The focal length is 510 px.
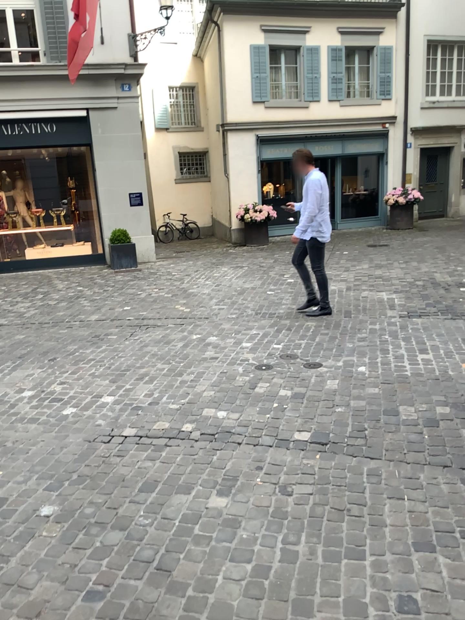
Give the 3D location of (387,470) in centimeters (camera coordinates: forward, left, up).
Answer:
(285, -87, -93)

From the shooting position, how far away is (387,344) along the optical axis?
4816 millimetres

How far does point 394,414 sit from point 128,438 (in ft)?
5.89

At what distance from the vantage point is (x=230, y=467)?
118 inches

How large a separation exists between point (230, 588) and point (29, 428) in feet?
6.98

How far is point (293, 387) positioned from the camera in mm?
4035

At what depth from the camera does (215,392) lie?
405 centimetres

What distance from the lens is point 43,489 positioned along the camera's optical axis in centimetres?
285

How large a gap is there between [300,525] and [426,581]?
59cm

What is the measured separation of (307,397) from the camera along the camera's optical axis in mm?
3844

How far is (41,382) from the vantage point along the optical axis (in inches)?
175

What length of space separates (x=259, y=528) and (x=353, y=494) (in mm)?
554

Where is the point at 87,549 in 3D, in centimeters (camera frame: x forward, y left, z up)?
(233, 66, -112)

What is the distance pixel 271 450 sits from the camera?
10.4 ft

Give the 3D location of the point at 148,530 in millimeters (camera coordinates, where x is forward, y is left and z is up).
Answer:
(2451, 400, -1085)

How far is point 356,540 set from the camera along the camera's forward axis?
230 cm

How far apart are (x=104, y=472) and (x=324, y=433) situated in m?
1.39

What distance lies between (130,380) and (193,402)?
0.75m
